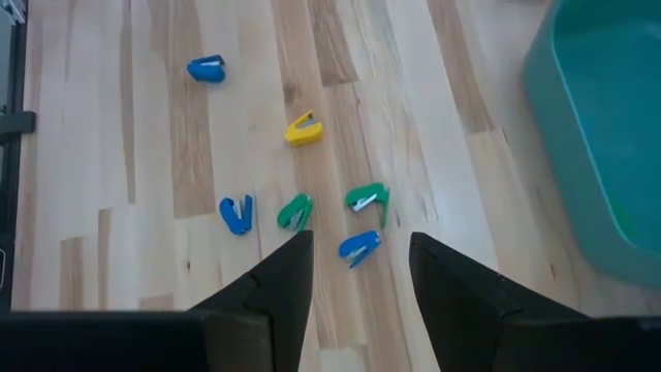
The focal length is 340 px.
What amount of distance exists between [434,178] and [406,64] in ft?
0.42

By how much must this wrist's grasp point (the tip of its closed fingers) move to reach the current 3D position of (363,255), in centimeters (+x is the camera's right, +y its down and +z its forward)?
(1.8, 4.4, 19.7)

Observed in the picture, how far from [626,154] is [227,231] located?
0.39 m

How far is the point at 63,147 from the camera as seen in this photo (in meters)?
0.39

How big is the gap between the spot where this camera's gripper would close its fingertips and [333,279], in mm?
220

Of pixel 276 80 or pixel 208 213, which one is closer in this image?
pixel 208 213

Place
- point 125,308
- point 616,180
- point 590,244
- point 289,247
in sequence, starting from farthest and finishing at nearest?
point 125,308 > point 616,180 > point 590,244 > point 289,247

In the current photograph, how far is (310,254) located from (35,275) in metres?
0.41

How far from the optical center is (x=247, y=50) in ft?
1.26

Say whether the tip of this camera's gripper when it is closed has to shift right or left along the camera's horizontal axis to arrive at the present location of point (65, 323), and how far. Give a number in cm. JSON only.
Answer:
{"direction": "left", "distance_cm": 3.8}

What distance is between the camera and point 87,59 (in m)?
0.41

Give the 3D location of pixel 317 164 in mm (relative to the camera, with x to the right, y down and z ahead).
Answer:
(-14, -23, 345)

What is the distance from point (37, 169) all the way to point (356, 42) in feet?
1.29

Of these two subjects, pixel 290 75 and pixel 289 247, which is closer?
pixel 289 247

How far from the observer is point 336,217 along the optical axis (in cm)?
33.1

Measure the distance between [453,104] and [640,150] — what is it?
0.17m

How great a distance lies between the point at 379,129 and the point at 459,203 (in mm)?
107

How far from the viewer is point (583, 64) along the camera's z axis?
33.4 cm

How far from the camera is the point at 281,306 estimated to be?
0.07 m

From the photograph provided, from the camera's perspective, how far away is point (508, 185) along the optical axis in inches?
12.55

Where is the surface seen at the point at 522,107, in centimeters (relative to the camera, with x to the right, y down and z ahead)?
(19.1, -8.0, 33.4)

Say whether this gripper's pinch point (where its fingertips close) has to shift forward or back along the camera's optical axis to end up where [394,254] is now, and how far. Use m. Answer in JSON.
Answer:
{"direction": "forward", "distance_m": 0.208}

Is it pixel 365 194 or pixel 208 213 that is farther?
pixel 208 213

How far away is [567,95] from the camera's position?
25.3cm

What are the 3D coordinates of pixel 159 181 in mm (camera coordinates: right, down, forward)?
(-186, -7, 361)

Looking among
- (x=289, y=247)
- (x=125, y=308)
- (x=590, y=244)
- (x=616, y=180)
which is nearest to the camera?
(x=289, y=247)

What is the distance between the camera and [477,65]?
349mm
